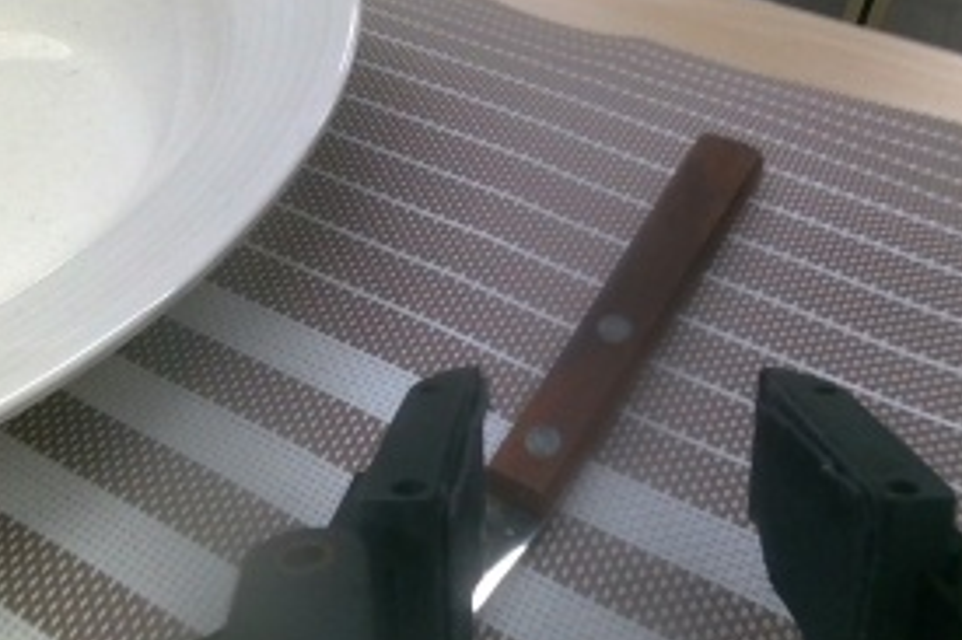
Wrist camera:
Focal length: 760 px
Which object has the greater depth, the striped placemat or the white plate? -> the white plate
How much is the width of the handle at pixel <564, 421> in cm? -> 1.3 cm
